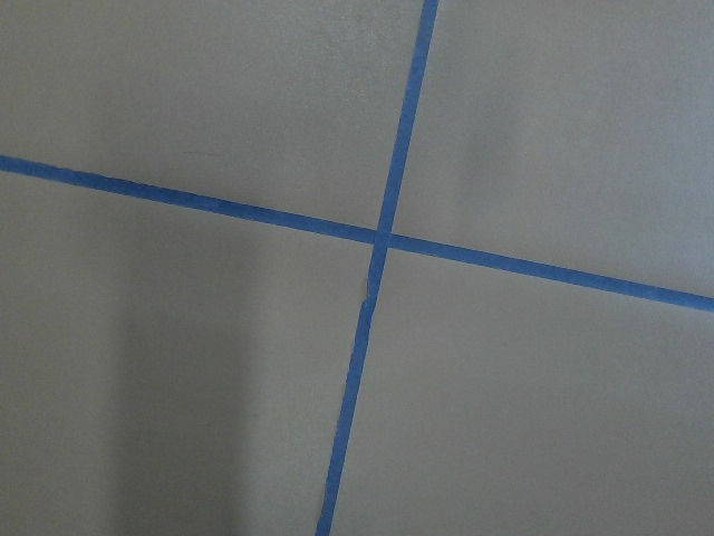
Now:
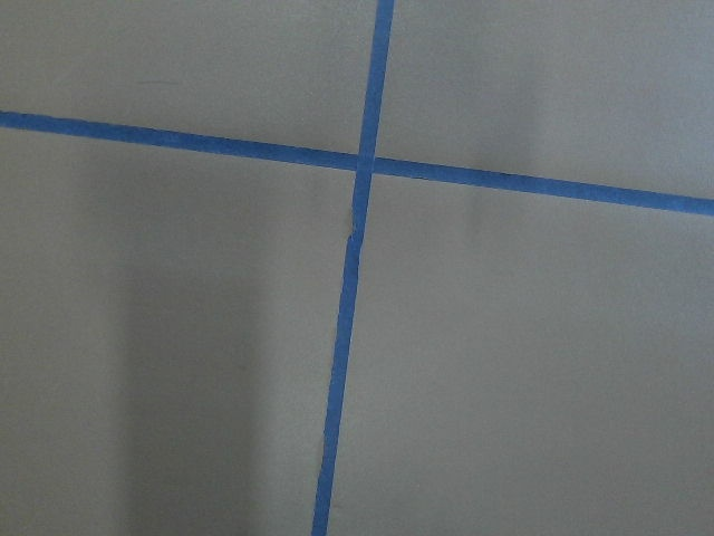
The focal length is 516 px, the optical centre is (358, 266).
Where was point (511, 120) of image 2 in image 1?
[512, 210]
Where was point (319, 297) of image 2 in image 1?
[331, 355]
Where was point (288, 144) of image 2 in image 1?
[314, 216]
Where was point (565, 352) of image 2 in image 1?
[548, 418]
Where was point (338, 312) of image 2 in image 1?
[347, 370]
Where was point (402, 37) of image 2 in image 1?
[422, 131]
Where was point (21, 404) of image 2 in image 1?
[42, 439]
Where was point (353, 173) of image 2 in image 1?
[370, 246]
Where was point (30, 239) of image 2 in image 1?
[68, 285]
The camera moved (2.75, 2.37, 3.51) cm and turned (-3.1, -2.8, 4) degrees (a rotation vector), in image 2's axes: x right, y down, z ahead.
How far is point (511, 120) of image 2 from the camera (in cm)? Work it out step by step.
In image 1: (512, 210)
Lens distortion: small
Without the rotation = (512, 210) rotated by (3.1, 2.8, -4) degrees = (536, 169)
Disparity in y = 169 - 120 = 49 px
Pixels from centre = 169 - 266 = -97 px
Depth = (focal length * move down - pixels from centre * move ahead) / disparity = (516 * 2.37 - (-97) * 3.51) / 49 = (1222.92 - (-340.47)) / 49 = 1563.39 / 49 = 31.9 cm
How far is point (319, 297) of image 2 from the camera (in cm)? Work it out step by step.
In image 1: (331, 355)
Lens distortion: small
Without the rotation = (331, 355) rotated by (3.1, 2.8, -4) degrees = (362, 327)
Disparity in x = 362 - 319 = 43 px
Pixels from centre = 362 - 358 = 4 px
Depth = (focal length * move right - pixels from centre * move ahead) / disparity = (516 * 2.75 - 4 * 3.51) / 43 = (1419 - 14.04) / 43 = 1404.96 / 43 = 32.7 cm
